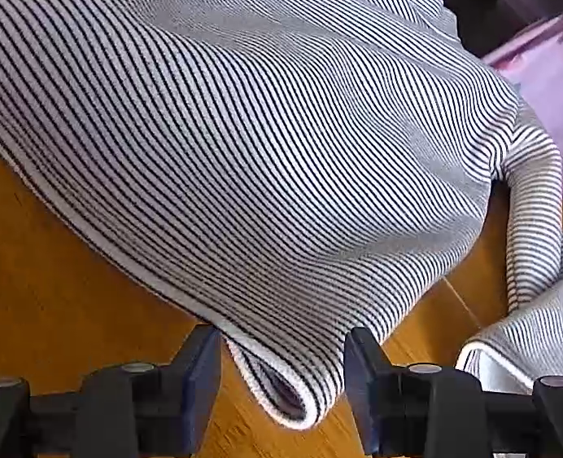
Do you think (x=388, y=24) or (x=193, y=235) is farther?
(x=388, y=24)

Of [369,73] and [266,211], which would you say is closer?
[266,211]

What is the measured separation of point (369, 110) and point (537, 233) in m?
0.116

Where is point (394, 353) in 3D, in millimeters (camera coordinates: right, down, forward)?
(44, 48, 230)

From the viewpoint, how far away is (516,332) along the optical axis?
240 mm

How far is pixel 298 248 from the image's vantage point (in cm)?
20.9

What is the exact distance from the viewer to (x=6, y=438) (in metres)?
0.072

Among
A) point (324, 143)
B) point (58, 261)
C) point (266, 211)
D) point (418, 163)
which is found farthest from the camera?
point (418, 163)

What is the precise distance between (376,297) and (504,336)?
0.211ft

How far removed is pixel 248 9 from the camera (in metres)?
0.284

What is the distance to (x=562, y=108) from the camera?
113.8 cm

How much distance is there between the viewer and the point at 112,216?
169 millimetres

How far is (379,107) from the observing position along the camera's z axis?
295 millimetres

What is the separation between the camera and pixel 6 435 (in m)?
0.072

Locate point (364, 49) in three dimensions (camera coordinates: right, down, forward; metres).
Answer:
(0.045, -0.096, 0.313)

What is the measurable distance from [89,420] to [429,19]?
1.358 feet

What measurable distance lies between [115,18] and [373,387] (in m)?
0.155

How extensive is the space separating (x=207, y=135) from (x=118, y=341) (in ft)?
0.250

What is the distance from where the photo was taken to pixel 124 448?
71 mm

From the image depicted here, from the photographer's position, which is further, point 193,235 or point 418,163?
point 418,163

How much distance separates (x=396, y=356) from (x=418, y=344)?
0.058 feet

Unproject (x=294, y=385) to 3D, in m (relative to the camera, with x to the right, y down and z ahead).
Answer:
(0.003, 0.042, 0.161)

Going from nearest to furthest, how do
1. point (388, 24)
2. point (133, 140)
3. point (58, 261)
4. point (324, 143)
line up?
point (58, 261) → point (133, 140) → point (324, 143) → point (388, 24)
